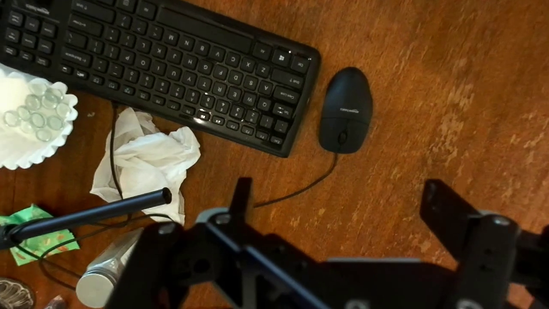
The distance between the camera and the keyboard at (x=193, y=73) comes out to 15 inches.
The dark rod at (x=98, y=215) is at a depth of 15 inches.
A straight line from the keyboard at (x=193, y=73) to the white cloth at (x=150, y=158) would be 5 inches long.
The distance between the camera and the white cloth at (x=150, y=158) comes out to 16 inches.
The point at (x=343, y=203) is at a depth of 17 inches.
The z-distance from the camera to the point at (x=297, y=295) is 3 inches.
From where the picture was taken, the point at (x=55, y=189) is about 17 inches away.
